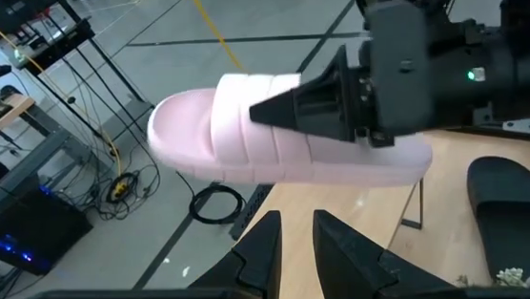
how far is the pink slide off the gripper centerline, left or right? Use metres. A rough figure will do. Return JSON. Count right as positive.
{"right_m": -0.06}
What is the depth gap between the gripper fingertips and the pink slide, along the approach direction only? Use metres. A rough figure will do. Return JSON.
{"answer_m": 0.14}
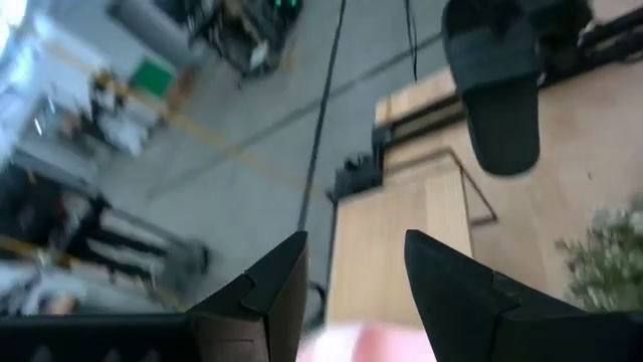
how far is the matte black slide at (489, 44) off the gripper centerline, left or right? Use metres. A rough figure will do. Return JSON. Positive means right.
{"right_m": 0.18}
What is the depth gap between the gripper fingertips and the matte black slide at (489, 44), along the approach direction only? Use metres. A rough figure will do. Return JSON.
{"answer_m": 0.31}
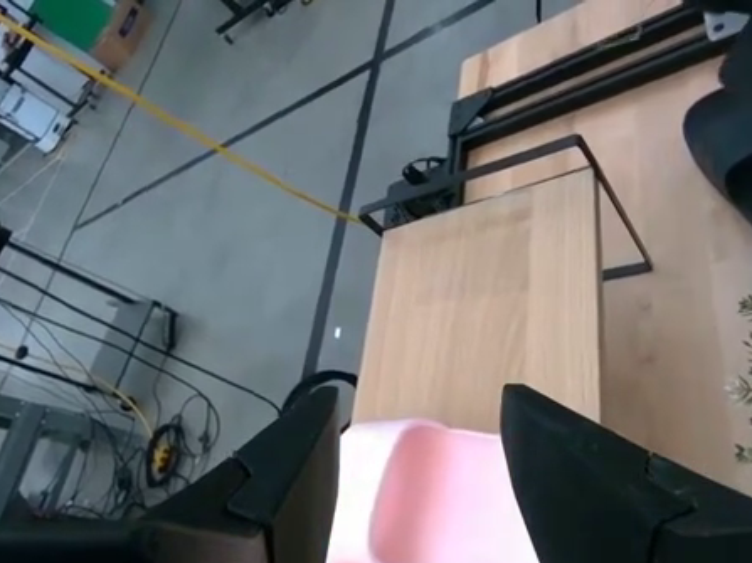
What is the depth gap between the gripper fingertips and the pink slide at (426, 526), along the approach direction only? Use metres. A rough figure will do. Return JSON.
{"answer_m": 0.16}
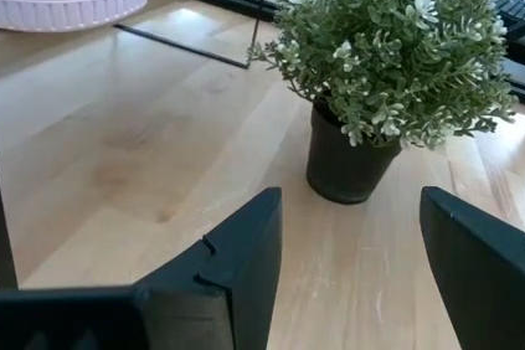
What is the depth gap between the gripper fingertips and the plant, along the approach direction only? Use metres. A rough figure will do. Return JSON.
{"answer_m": 0.19}
